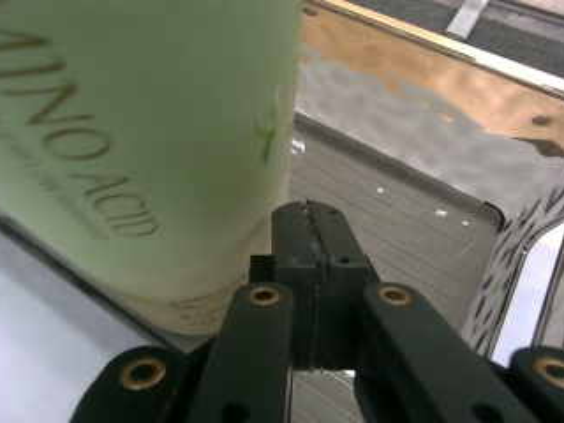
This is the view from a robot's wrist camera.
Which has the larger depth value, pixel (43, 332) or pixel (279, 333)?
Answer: Pixel (43, 332)
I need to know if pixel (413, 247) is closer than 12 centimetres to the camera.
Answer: No
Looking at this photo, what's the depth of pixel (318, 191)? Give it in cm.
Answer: Around 21.1 centimetres
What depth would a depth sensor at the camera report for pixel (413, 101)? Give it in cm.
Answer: Around 18.4 centimetres
